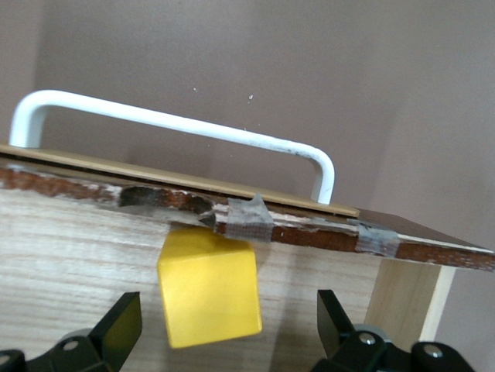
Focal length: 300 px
If a flashlight at the yellow block at <206, 269> were aimed straight at the white handle, which way across the photo would its beam point, right or left?
left
If the yellow block at <206, 269> is going to bump into the white handle by moving sideways, it has to move which way in the picture, right or left?
left
